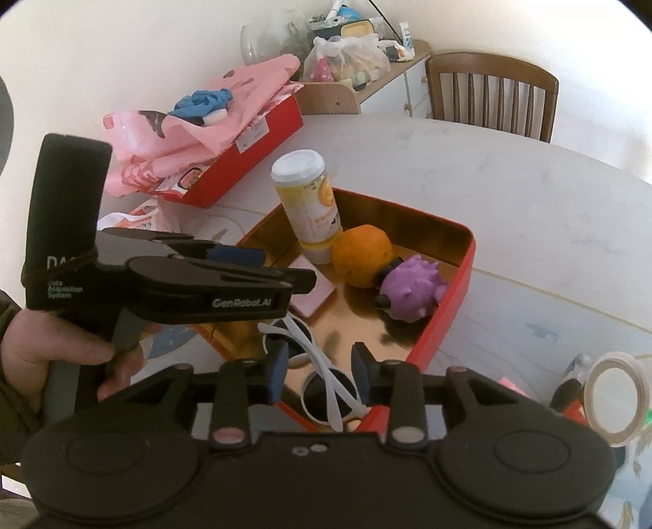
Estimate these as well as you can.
Comparing pixel (390, 59) and pixel (324, 134), the smaller distance from the camera belongs to pixel (324, 134).
The vector from pixel (260, 152) to pixel (530, 86) has a length of 85.4 cm.
From the viewpoint of this photo, pixel (286, 57) is 45.8 cm away.
The z-distance from the camera to pixel (295, 389) is 23.4 cm.
The range from the camera to pixel (260, 152) is 49.8 cm.
Pixel (530, 86) is at a depth of 62.2 cm.
Looking through the camera, pixel (137, 69) is about 42.6 cm away.
